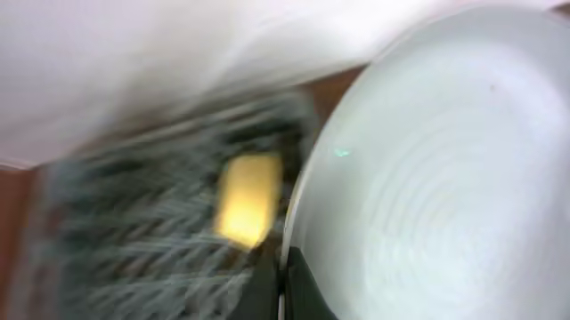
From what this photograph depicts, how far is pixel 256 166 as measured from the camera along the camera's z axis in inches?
13.70

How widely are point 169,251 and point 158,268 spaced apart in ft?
0.098

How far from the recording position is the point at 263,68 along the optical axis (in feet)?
1.502

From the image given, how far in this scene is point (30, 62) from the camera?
15.92 inches

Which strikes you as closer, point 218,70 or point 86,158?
point 218,70

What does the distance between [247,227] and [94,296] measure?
33.1 centimetres

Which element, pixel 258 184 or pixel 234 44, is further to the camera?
pixel 234 44

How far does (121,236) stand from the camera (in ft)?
1.574

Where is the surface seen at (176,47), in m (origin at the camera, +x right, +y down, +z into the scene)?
(-0.153, -0.160, 0.405)

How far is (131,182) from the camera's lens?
509 mm

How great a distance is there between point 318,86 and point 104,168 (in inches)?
16.56

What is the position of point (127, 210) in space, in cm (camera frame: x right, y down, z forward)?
(-26.9, 8.4, 49.0)

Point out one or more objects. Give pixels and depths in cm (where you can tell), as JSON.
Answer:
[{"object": "yellow bowl", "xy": [248, 200], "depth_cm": 33.2}, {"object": "pale grey plate", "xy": [435, 178]}]

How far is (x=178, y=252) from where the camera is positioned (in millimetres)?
439

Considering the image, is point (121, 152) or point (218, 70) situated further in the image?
point (121, 152)

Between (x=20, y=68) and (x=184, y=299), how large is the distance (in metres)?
0.408

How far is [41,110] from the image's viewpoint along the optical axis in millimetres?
506

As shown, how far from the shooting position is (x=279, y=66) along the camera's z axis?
0.457m
